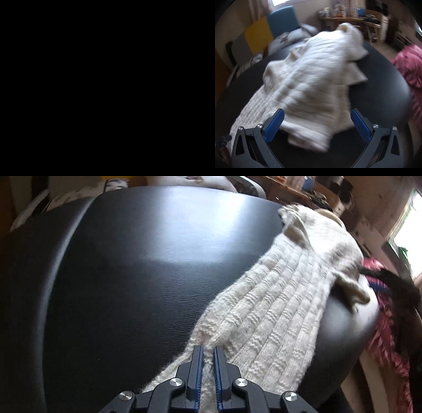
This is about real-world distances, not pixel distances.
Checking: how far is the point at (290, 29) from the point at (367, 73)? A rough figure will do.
106 centimeters
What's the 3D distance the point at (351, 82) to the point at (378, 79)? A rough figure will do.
10 centimeters
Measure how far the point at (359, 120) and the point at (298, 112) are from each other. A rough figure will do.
10 centimeters
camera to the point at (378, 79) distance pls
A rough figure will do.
19 centimeters
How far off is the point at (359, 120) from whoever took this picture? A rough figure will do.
8 centimeters
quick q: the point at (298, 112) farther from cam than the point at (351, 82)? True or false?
False
